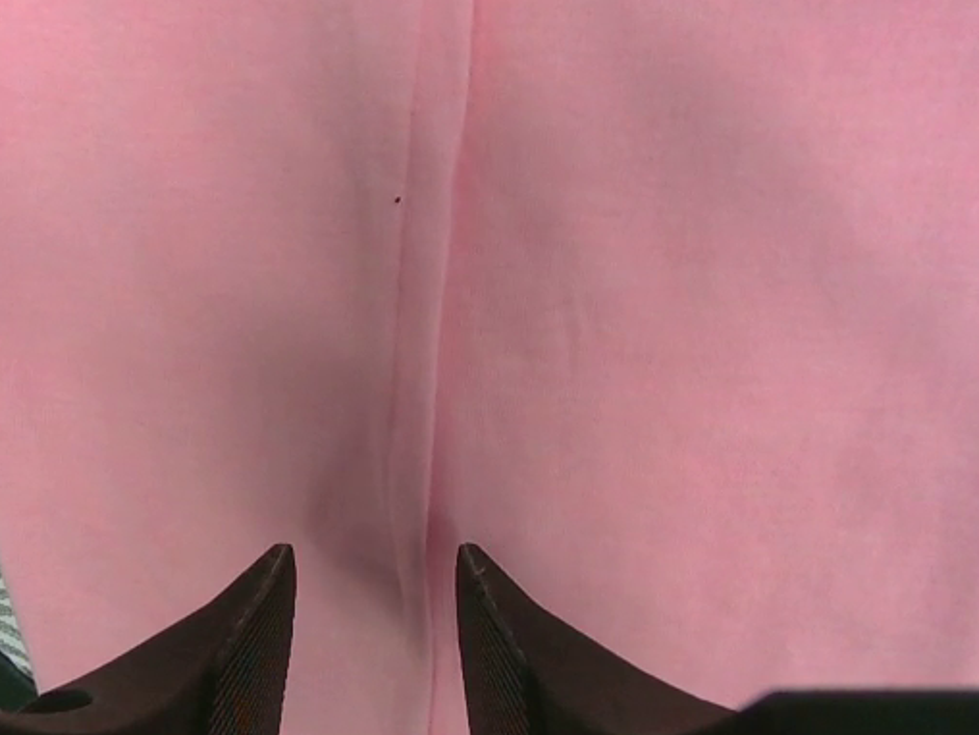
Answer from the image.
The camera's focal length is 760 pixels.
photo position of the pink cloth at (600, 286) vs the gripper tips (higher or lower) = higher
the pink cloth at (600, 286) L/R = right
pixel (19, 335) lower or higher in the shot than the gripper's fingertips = higher
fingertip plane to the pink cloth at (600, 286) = 2.6 centimeters
